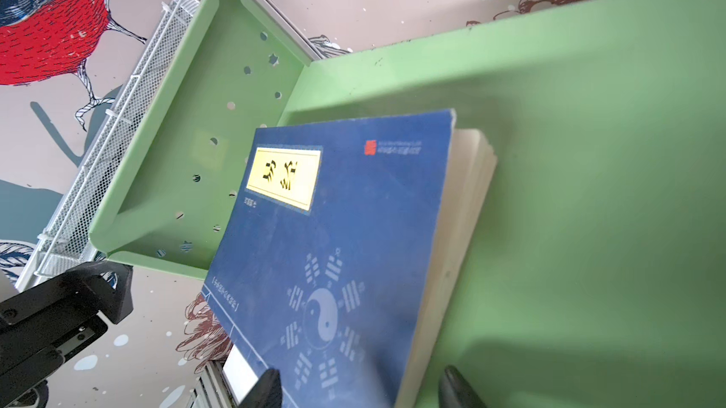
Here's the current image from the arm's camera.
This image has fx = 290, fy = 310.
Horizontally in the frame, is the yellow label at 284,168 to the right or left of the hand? left
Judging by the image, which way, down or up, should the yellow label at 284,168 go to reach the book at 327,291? down
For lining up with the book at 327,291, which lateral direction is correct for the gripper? left
